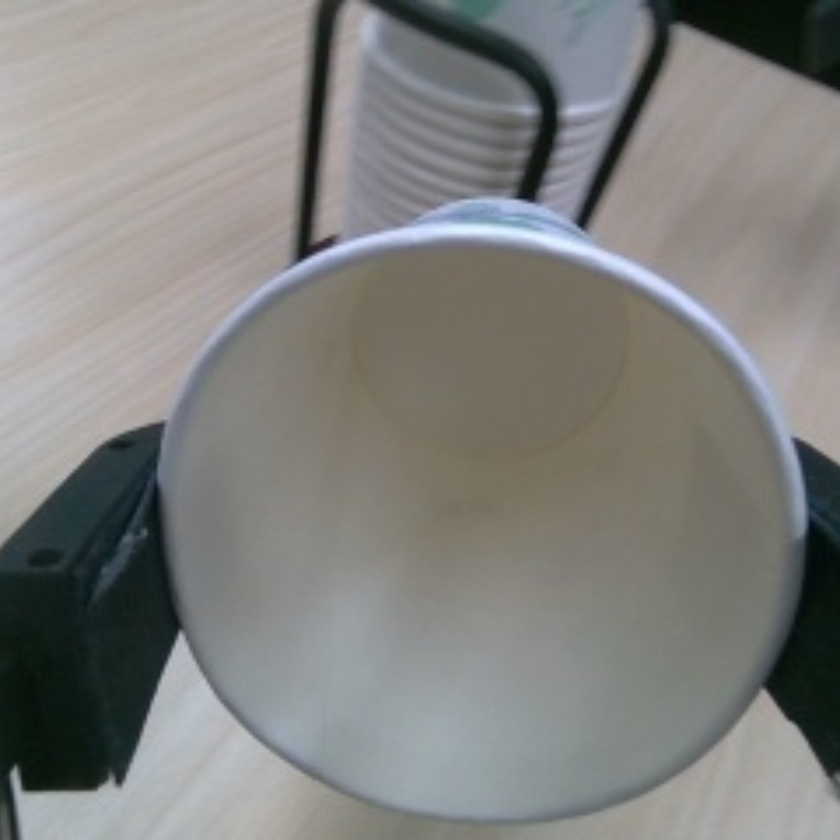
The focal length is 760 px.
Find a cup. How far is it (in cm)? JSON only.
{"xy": [488, 526], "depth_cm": 11.6}
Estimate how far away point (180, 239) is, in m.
0.302
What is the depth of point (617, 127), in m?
0.230
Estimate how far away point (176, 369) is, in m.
0.260
